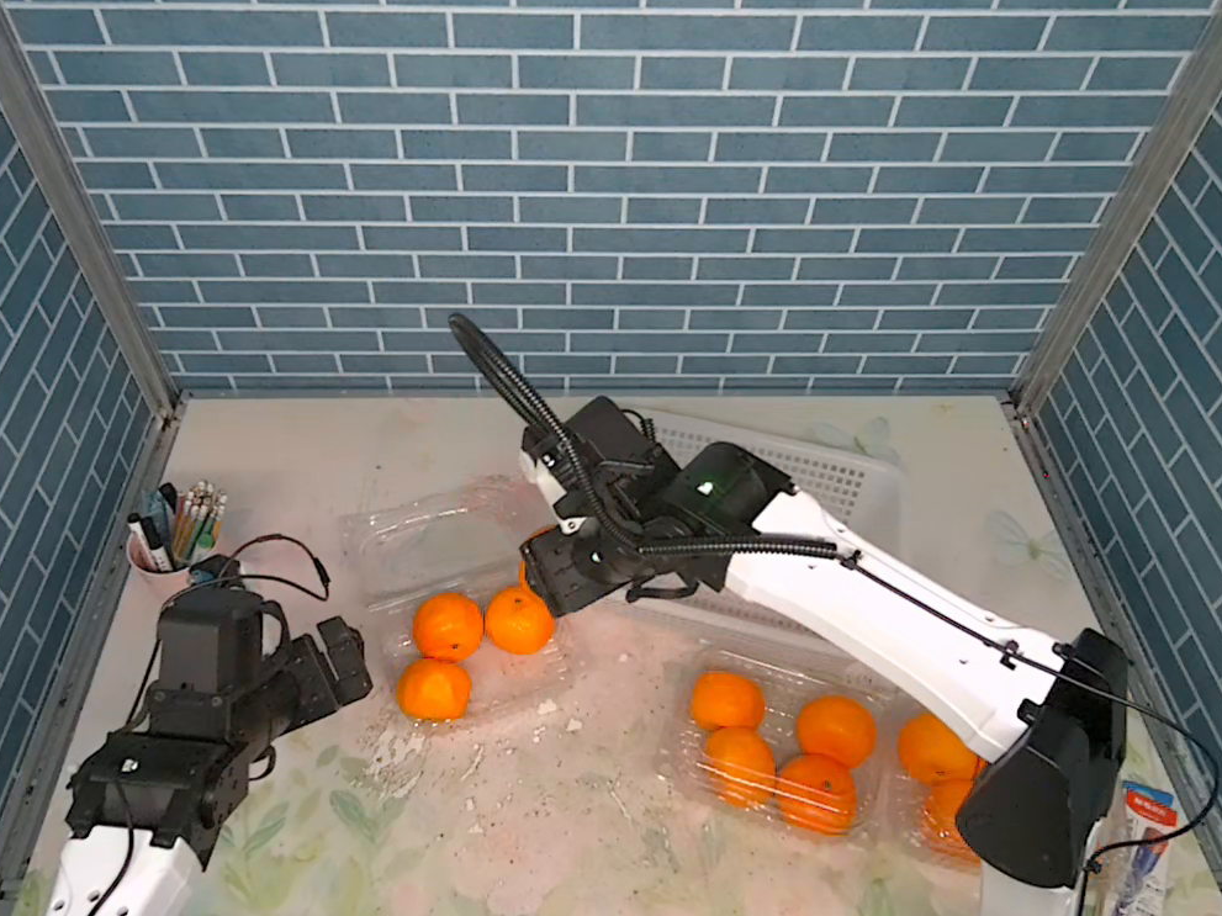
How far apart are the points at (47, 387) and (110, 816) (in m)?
0.652
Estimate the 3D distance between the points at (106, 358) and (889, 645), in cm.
101.0
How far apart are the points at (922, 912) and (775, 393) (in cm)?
67.7
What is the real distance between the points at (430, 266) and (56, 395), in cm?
44.7
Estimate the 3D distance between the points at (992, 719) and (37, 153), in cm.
103.5
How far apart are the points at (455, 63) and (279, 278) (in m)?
0.357
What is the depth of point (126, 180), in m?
1.017
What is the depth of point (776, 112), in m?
0.960
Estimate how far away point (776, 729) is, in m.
0.939
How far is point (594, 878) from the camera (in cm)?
84.3
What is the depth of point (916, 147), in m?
0.987
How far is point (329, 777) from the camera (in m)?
0.903
